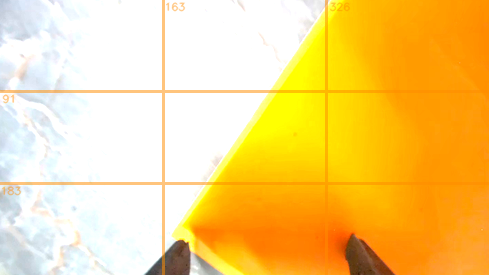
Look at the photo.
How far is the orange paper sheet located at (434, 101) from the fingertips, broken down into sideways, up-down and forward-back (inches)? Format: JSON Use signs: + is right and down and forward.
{"right_in": 2.5, "down_in": -2.2, "forward_in": 0.7}

